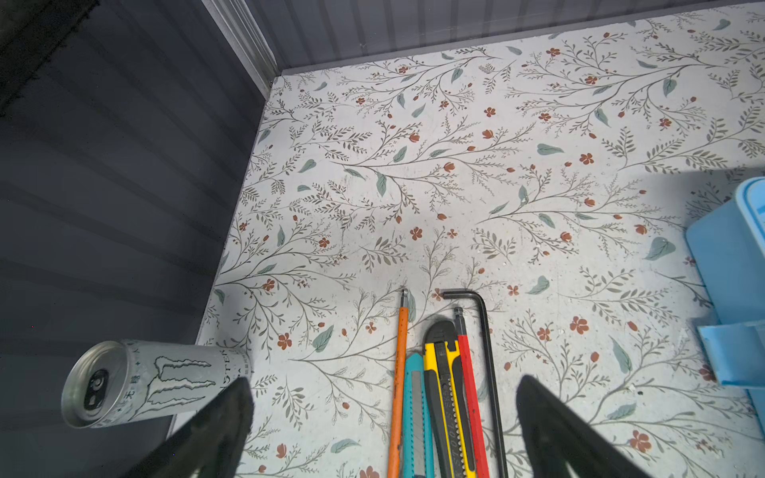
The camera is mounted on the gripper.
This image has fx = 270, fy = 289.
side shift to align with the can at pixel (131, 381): Left: 18.2 centimeters
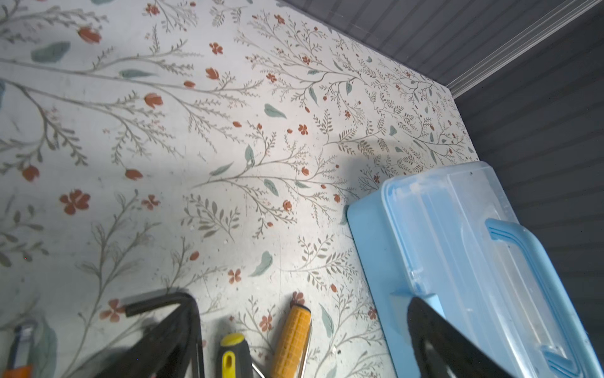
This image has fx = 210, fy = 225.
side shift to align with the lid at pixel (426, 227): Right: 12.5 centimeters
